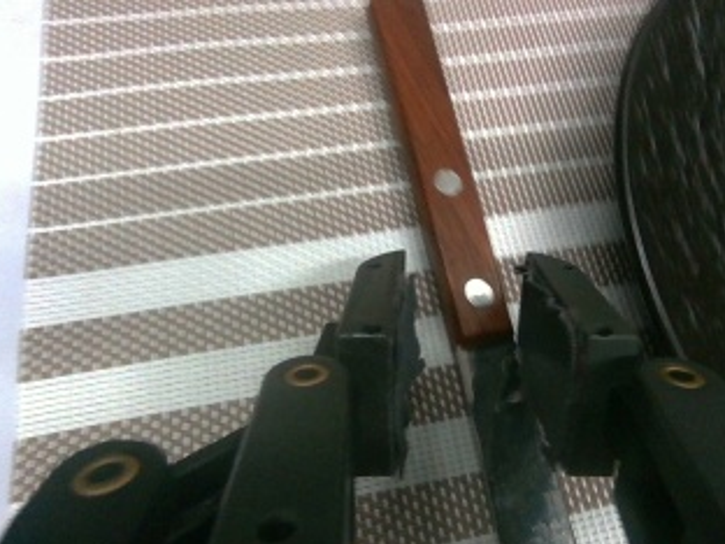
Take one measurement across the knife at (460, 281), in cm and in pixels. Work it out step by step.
Real size ≈ 1.4 cm
Edges: (438, 287), (498, 271)
Size in pixels = √((498 - 438)² + (287 - 271)²) = 62 px
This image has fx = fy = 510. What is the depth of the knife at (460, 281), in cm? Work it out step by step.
Distance = focal length · real size / size in pixels = 510 · 1.4 / 62 = 11.5 cm
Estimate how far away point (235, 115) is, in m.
0.130
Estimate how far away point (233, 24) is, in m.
0.142
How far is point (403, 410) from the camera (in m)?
0.082
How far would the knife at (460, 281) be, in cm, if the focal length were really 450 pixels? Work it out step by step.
Distance = focal length · real size / size in pixels = 450 · 1.4 / 62 = 10.2 cm
